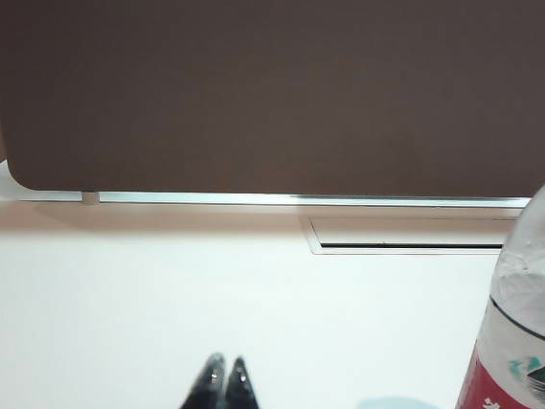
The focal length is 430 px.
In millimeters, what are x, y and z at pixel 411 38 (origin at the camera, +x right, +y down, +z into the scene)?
(180, -215, 567)

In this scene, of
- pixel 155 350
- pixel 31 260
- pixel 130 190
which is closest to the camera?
pixel 155 350

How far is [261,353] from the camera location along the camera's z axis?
36.7 cm

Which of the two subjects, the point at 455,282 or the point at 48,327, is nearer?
the point at 48,327

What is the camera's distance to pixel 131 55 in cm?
54.6

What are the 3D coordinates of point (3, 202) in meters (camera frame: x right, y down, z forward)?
(-0.386, -0.003, 0.624)

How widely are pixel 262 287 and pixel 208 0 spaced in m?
0.347

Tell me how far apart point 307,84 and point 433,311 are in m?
0.325

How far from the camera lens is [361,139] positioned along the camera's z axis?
0.627 meters

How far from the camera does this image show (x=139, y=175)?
624 millimetres

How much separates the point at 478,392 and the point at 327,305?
202mm

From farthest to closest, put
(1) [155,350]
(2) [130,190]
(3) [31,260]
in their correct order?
1. (2) [130,190]
2. (3) [31,260]
3. (1) [155,350]

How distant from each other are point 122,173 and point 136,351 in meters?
0.323

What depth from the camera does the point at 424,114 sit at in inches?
24.31

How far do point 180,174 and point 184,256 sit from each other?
16.0cm

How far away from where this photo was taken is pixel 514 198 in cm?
70.8

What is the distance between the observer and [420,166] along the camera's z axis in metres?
0.656

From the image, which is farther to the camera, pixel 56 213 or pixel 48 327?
pixel 56 213

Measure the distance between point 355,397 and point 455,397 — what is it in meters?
0.077

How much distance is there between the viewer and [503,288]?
22.3 cm

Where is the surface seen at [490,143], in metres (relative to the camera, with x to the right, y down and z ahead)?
(0.323, -0.091, 0.648)

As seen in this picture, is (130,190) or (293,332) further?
(130,190)

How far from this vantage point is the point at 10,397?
31.2 centimetres
